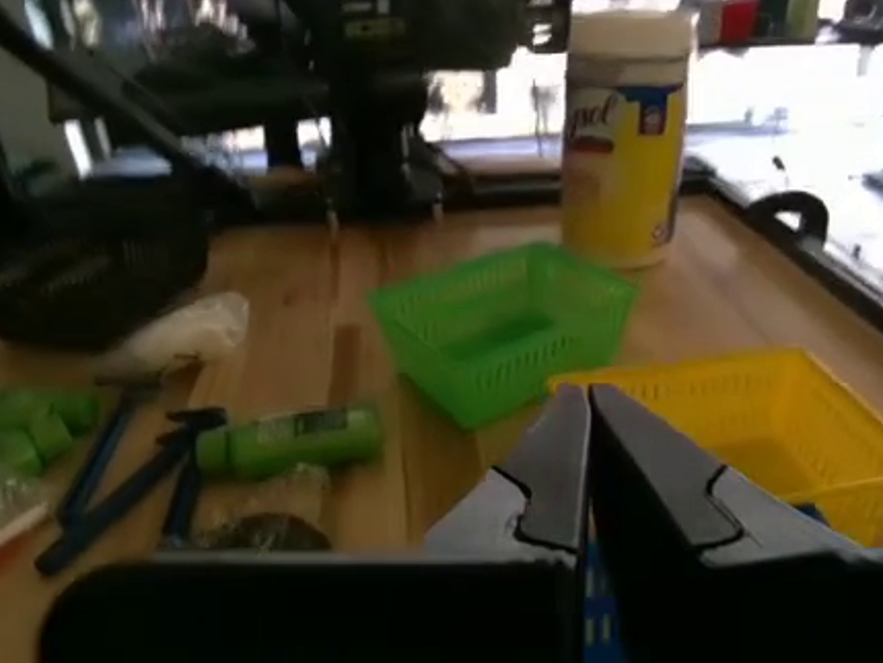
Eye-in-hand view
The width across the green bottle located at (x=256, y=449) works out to 2.9 cm.
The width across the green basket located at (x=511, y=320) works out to 16.0 cm.
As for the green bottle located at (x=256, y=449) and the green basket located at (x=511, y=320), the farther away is the green basket.
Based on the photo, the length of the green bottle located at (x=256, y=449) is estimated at 9.6 cm.
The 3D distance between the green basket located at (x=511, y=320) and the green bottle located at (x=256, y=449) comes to 21.4 cm.
